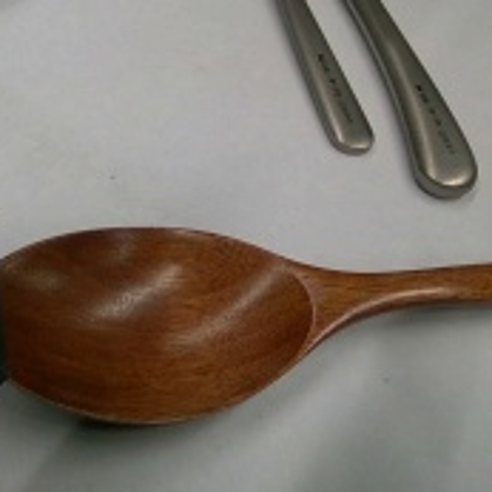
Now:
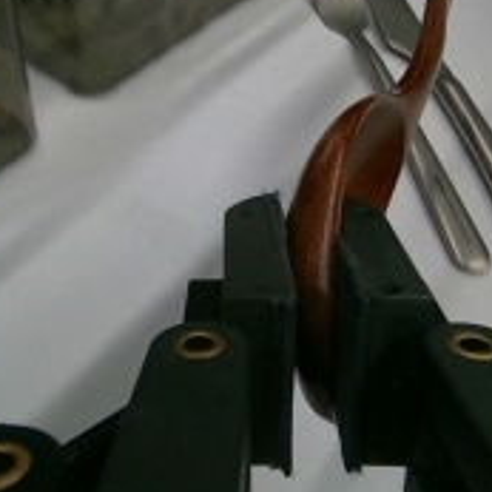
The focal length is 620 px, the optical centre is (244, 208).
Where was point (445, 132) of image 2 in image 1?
[336, 13]
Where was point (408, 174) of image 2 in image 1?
[290, 55]
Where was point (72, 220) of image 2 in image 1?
out of view
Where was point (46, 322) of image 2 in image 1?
out of view
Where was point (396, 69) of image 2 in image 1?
out of view
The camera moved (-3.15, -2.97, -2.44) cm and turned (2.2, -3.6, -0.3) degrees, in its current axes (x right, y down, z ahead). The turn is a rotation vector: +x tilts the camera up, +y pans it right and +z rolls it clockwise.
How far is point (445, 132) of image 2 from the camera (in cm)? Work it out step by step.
In image 1: (336, 13)
Lens distortion: small
Corrected for the turn = (336, 13) rotated by (-2.2, 3.6, 0.3) degrees = (376, 37)
Disparity in y = 37 - 132 = -95 px
Pixels from centre = 37 - 208 = -171 px
Depth = (focal length * move down - pixels from centre * move ahead) / disparity = (620 * (-2.97) - (-171) * (-2.44)) / (-95) = (-1841.4 - 417.24) / (-95) = -2258.64 / (-95) = 23.8 cm
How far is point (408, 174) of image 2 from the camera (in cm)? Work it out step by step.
In image 1: (290, 55)
Lens distortion: small
Corrected for the turn = (290, 55) rotated by (-2.2, 3.6, 0.3) degrees = (330, 79)
Disparity in y = 79 - 174 = -95 px
Pixels from centre = 79 - 208 = -129 px
Depth = (focal length * move down - pixels from centre * move ahead) / disparity = (620 * (-2.97) - (-129) * (-2.44)) / (-95) = (-1841.4 - 314.76) / (-95) = -2156.16 / (-95) = 22.7 cm
